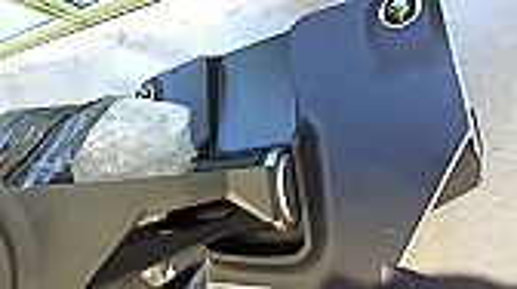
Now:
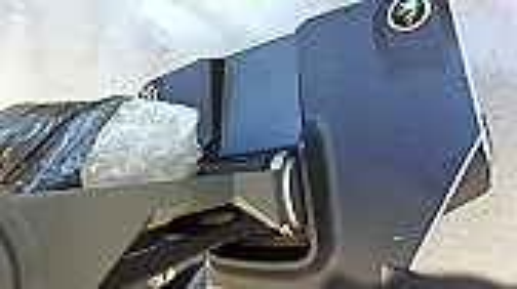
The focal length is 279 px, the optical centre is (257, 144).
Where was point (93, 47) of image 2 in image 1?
hidden
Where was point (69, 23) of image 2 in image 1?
[50, 95]
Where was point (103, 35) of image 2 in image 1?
[84, 96]
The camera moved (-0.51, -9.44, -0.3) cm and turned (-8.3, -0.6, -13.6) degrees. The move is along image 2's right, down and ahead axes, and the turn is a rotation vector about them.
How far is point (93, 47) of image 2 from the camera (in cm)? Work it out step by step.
Same point in image 1: hidden, so can't triangulate
Depth ≈ 126.4 cm
